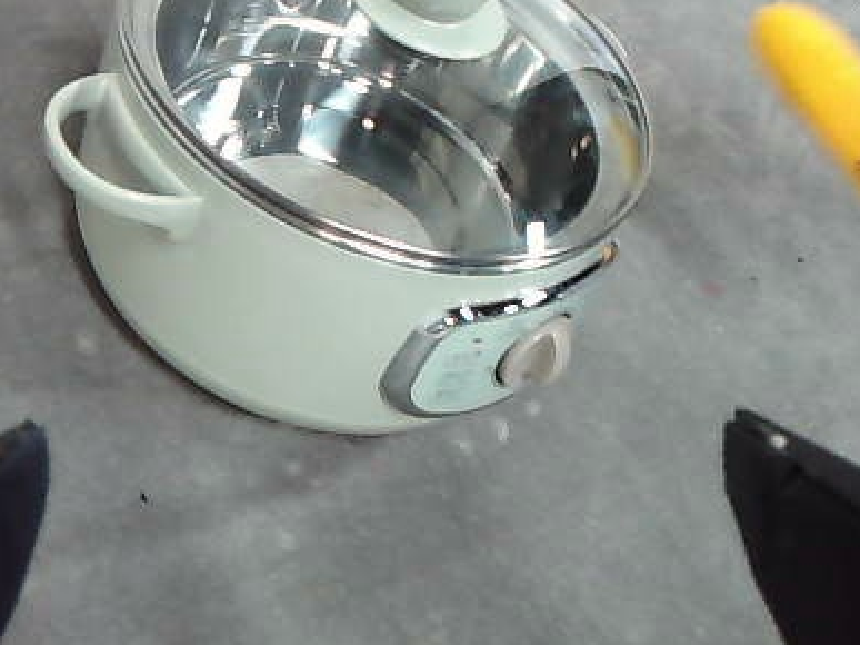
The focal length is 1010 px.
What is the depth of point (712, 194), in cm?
69.0
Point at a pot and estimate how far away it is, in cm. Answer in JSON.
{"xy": [358, 167], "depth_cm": 55.3}
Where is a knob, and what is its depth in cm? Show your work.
Pixel: (536, 356)
Edge pixels: (501, 381), (569, 338)
Apparent size = √((569 - 501)² + (381 - 338)²) = 80 px
True size ≈ 3.3 cm
Depth = focal length · true size / apparent size = 1010 · 3.3 / 80 = 41.7 cm
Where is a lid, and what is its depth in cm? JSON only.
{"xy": [374, 72], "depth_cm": 50.8}
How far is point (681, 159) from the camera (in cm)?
70.7
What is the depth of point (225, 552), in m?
0.41
